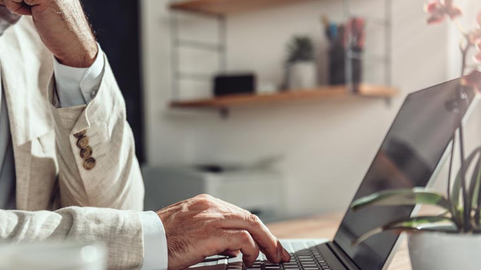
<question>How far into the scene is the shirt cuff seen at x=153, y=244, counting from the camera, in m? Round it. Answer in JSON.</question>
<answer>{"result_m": 1.0}</answer>
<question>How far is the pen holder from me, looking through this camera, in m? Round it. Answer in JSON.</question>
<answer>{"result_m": 2.2}</answer>
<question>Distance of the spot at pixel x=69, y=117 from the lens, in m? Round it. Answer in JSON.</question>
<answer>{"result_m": 1.2}</answer>
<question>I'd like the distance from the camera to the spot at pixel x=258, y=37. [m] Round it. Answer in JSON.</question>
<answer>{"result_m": 2.6}</answer>
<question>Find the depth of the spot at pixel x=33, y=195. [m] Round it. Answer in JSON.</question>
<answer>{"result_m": 1.3}</answer>
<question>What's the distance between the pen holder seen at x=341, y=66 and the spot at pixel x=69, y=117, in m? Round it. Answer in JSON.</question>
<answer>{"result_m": 1.2}</answer>
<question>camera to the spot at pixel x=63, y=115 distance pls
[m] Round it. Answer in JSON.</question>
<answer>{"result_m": 1.2}</answer>
